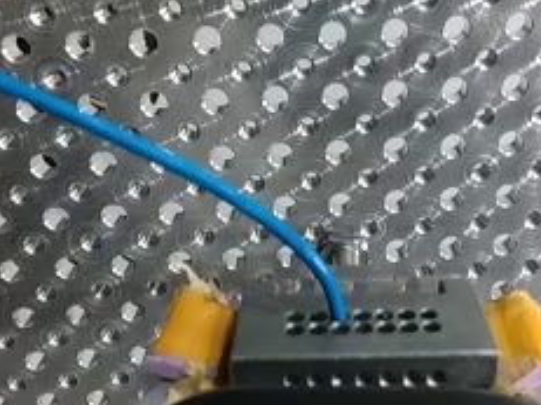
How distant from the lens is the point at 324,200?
251 mm

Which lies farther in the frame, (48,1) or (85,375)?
(85,375)

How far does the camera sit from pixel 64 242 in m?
0.264

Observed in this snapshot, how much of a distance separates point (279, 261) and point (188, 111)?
6.4cm

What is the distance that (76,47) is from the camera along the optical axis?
0.236 metres

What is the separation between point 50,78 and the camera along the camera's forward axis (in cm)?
24.0

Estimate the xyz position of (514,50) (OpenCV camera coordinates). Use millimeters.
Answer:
(80, -50, 225)

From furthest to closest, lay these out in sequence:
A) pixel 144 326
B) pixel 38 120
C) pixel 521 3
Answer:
pixel 144 326 > pixel 38 120 > pixel 521 3

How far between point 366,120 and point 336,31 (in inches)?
1.29

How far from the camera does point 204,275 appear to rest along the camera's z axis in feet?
0.874

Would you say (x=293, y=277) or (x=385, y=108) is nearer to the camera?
(x=385, y=108)

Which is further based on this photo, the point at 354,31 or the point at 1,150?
the point at 1,150

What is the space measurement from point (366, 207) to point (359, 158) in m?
0.019

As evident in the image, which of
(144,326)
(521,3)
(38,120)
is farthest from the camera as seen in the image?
(144,326)

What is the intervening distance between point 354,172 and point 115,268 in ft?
0.315

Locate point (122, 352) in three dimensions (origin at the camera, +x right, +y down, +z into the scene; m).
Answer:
(-0.057, 0.058, 0.282)

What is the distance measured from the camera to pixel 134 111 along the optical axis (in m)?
0.242

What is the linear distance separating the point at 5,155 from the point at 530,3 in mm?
181

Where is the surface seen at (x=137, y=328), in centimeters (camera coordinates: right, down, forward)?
(-5.1, 4.8, 27.7)

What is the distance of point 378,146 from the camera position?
0.241 m

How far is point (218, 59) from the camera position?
0.764 ft

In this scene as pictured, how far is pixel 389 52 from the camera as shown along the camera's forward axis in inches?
8.97

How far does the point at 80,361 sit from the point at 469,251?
0.514 ft
